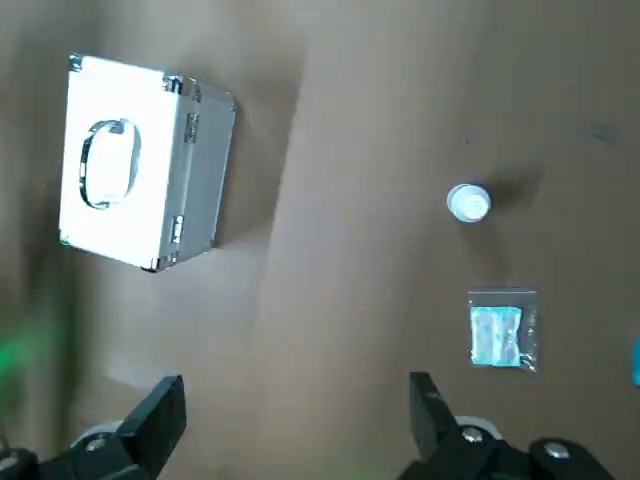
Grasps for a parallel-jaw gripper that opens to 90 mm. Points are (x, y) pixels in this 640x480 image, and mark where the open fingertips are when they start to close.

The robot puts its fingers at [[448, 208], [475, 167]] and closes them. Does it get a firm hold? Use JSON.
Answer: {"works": false, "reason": "slips"}

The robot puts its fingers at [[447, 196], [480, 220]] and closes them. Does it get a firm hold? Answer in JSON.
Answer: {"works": true}

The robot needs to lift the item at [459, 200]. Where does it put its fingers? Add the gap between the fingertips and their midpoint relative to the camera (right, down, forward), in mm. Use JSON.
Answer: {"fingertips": [[463, 233], [478, 174]], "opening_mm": 74, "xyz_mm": [184, -46, 476]}

